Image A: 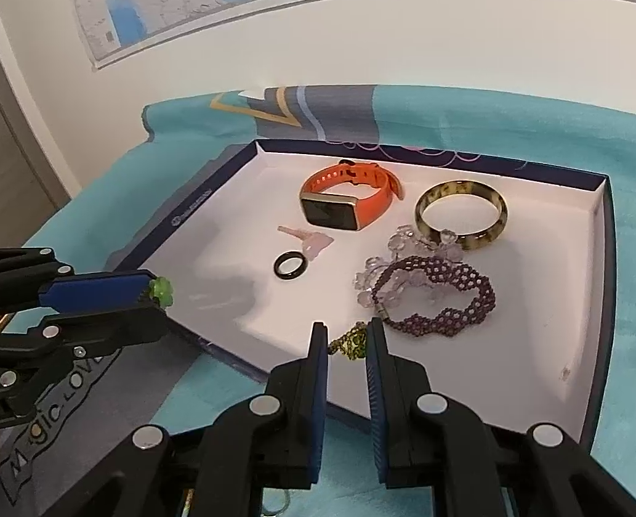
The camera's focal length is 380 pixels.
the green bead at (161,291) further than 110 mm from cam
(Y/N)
Y.

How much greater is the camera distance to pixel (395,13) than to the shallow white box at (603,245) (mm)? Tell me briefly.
Just about 104 mm.

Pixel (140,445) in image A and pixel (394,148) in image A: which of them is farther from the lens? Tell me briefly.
Farther: pixel (394,148) in image A

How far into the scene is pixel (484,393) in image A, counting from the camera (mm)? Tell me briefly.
Roughly 154 mm.

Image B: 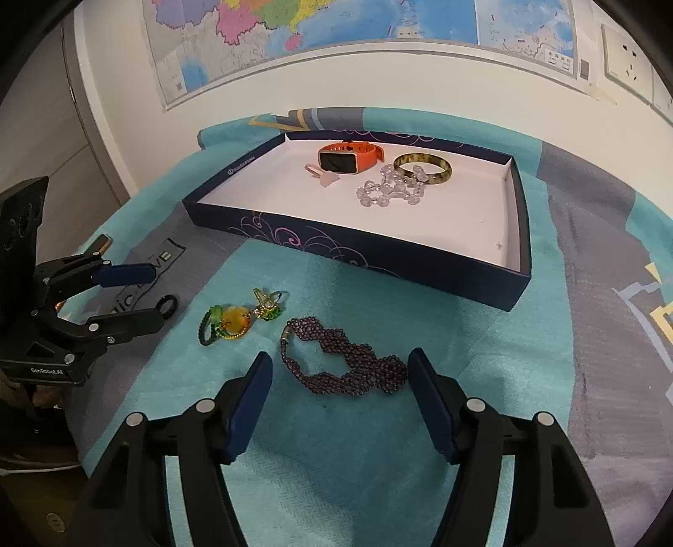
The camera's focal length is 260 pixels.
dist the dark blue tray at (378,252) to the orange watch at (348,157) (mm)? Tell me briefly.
Roughly 143 mm in a straight line.

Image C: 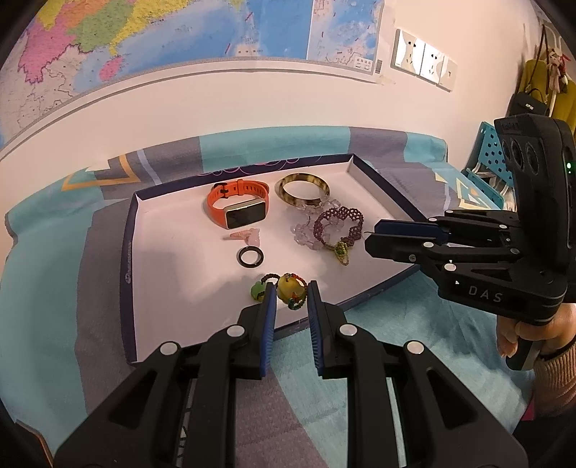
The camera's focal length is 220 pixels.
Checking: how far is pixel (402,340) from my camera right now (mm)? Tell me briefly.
Its depth is about 149 mm.

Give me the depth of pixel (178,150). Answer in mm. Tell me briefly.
The camera is 262 mm from pixel (178,150).

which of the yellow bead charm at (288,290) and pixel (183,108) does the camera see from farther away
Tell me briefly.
It would be pixel (183,108).

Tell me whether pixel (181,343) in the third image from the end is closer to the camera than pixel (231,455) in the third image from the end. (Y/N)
N.

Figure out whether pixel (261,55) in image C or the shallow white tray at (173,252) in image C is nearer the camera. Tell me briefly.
The shallow white tray at (173,252) in image C sits closer.

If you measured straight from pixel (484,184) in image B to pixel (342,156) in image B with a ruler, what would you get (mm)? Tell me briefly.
Roughly 148 mm.

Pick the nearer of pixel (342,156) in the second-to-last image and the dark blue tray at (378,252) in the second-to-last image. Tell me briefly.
The dark blue tray at (378,252) in the second-to-last image is nearer the lens.

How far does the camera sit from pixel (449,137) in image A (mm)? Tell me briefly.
About 303 mm.

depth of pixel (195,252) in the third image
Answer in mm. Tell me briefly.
It's roughly 191 mm from the lens.

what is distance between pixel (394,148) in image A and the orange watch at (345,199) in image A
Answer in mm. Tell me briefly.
It comes to 62 mm.

